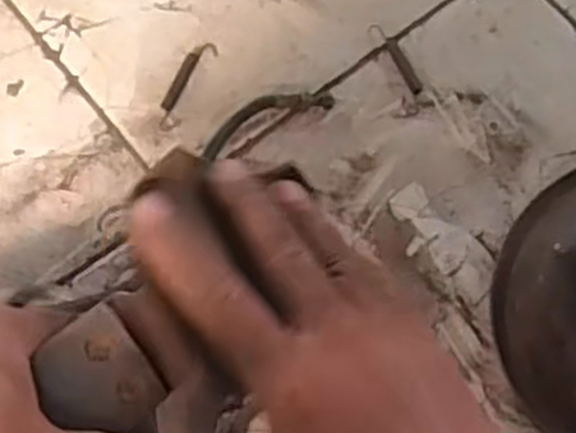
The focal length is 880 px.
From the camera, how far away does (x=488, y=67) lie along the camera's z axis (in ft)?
2.655

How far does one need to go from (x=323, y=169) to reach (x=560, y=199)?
204mm

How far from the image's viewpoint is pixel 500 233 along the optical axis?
75.6 centimetres

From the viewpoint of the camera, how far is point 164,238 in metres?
0.294

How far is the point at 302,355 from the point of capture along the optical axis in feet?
0.939

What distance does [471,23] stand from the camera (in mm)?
822

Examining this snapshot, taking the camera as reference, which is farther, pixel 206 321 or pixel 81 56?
pixel 81 56

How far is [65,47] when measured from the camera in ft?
2.687

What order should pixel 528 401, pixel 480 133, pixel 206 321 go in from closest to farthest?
pixel 206 321, pixel 528 401, pixel 480 133

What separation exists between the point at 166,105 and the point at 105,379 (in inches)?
21.25

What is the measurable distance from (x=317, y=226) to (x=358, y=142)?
466 mm

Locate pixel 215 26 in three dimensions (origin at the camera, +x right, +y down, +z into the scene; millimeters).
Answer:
(-67, -175, 822)

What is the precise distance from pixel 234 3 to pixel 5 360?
2.020ft

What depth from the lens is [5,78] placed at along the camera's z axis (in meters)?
0.811

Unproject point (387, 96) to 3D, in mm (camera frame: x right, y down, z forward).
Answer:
(91, -109, 801)

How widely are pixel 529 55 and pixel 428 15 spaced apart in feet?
0.328

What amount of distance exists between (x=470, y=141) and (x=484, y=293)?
5.58 inches

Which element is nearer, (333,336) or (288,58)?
(333,336)

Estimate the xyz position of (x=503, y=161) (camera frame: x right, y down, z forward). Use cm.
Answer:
(19.3, -4.9, 78.2)

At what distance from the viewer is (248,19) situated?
826 millimetres

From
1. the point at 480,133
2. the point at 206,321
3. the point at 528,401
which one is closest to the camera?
the point at 206,321

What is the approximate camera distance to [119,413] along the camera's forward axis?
0.279 meters
